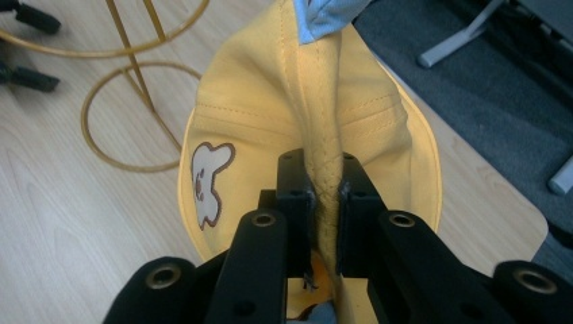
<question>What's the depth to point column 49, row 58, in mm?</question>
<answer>372 mm, roughly.</answer>
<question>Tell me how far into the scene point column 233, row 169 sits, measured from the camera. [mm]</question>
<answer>Roughly 139 mm from the viewpoint.</answer>
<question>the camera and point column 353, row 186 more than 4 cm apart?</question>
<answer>yes</answer>
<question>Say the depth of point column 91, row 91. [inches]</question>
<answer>Around 14.1 in.</answer>
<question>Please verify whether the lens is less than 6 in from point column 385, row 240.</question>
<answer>yes</answer>
